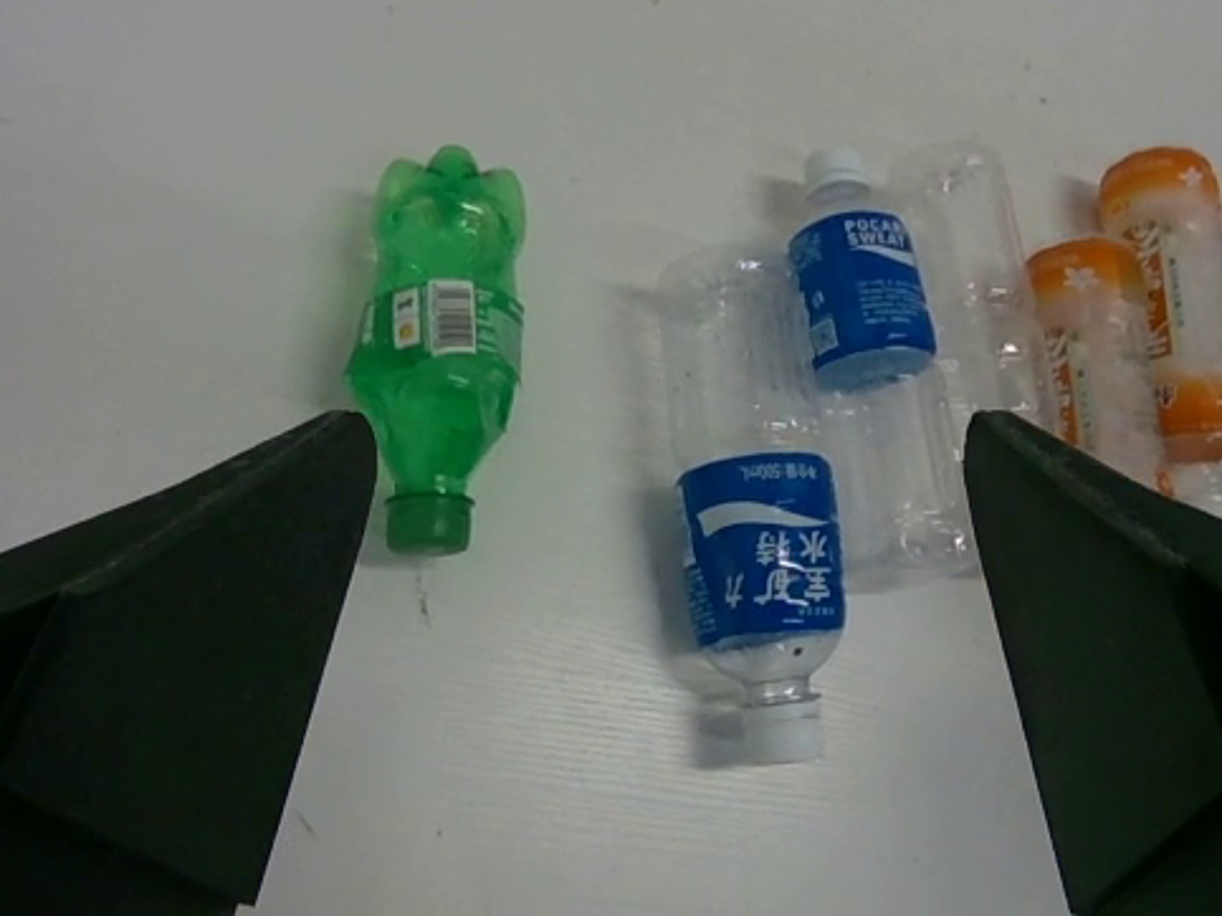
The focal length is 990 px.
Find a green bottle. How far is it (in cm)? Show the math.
Pixel: (431, 370)
Edges: (403, 551), (470, 152)
Apparent size = √((470 - 403)² + (551 - 152)²) = 405 px
Physical size ≈ 15.9 cm
Distance = focal length × physical size / apparent size = 990 × 15.9 / 405 = 38.9 cm
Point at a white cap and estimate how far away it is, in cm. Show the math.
Pixel: (780, 732)
Edges: (744, 738), (821, 727)
Apparent size = √((821 - 744)² + (738 - 727)²) = 78 px
Physical size ≈ 2.9 cm
Distance = focal length × physical size / apparent size = 990 × 2.9 / 78 = 36.8 cm
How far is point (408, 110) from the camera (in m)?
0.458
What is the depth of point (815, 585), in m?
0.371
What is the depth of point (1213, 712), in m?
0.079
